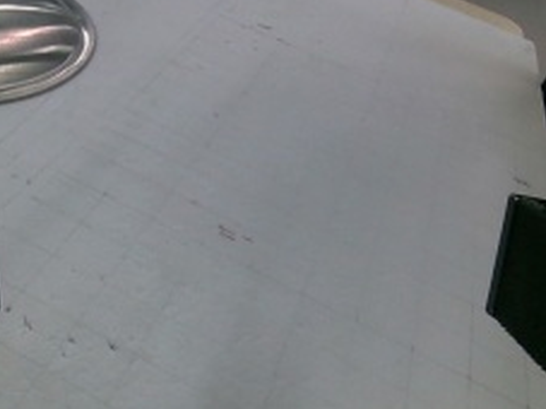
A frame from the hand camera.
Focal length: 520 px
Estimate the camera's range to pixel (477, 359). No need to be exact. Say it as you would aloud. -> Nine inches.
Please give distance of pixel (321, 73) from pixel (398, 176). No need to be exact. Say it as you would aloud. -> Four inches.
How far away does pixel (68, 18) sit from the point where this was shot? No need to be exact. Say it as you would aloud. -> Twelve inches.
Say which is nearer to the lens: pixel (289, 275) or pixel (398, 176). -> Pixel (289, 275).
